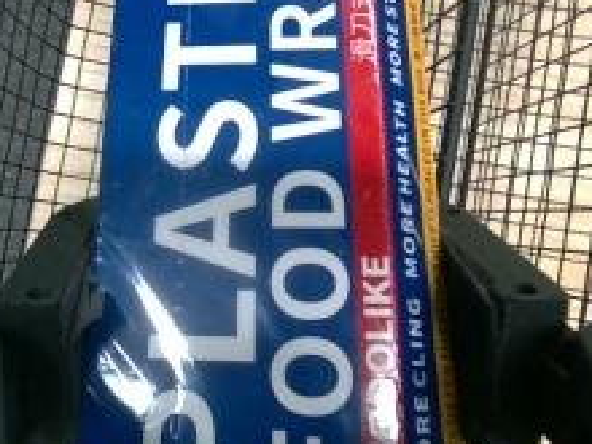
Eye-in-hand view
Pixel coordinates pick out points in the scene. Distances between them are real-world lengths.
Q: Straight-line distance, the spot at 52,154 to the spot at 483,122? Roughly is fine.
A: 22 centimetres
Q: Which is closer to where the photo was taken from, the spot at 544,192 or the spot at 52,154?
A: the spot at 52,154
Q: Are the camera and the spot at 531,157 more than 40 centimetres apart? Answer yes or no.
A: no
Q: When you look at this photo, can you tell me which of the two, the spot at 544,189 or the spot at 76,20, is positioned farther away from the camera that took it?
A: the spot at 544,189
